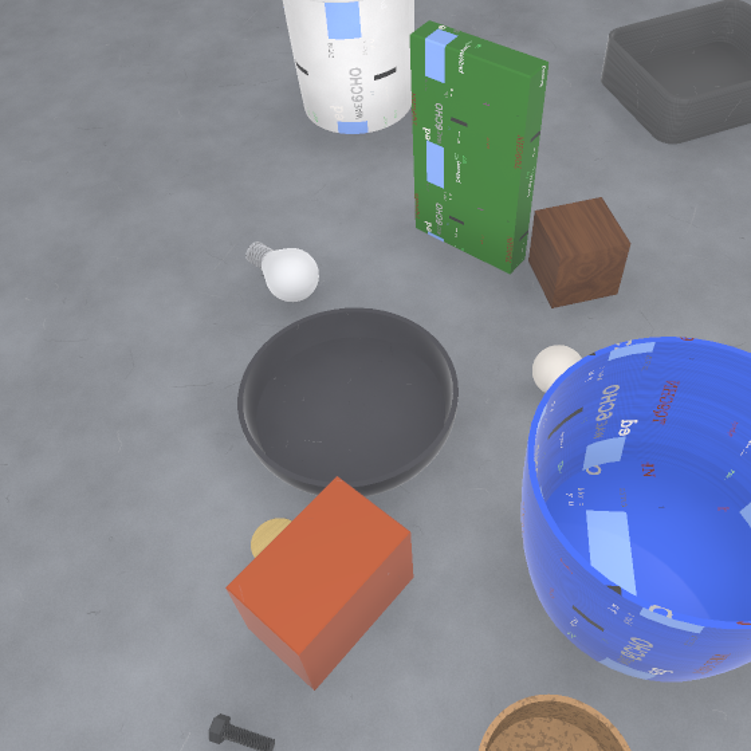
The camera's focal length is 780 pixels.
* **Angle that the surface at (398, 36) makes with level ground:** 88 degrees
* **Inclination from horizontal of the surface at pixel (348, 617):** 90 degrees
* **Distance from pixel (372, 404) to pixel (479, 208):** 13 cm
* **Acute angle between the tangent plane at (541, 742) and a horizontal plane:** 0 degrees
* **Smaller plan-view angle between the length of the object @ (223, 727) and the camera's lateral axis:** 18 degrees
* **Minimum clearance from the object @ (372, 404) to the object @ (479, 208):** 8 cm
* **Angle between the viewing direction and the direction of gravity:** 37 degrees
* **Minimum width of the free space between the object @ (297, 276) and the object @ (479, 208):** 7 cm
